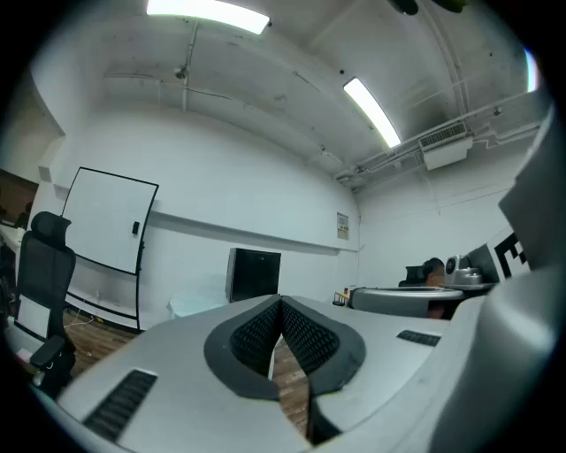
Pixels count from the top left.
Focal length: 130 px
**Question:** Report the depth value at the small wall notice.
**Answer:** 2.67 m.

